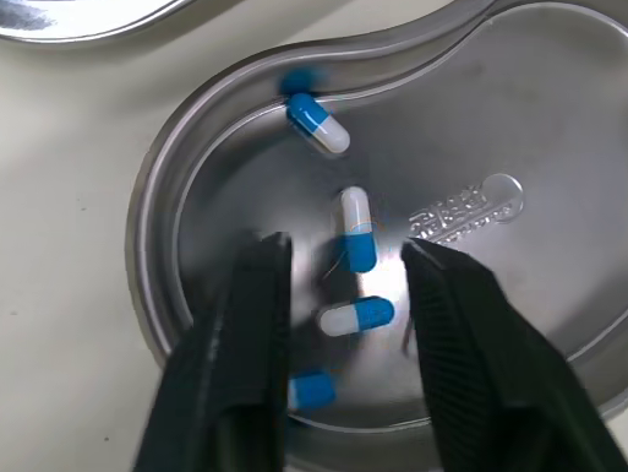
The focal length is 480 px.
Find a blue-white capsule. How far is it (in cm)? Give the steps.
Position in the image: (304, 108)
Edges: (291, 97), (343, 150)
Span in pixels = √((343 − 291)² + (150 − 97)²) = 74 px
Real span ≈ 2.0 cm
Depth = focal length × real span ÷ span in pixels = 480 × 2.0 ÷ 74 = 13.0 cm
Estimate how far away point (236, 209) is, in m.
0.128
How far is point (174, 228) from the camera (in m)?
0.119
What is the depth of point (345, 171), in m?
0.135
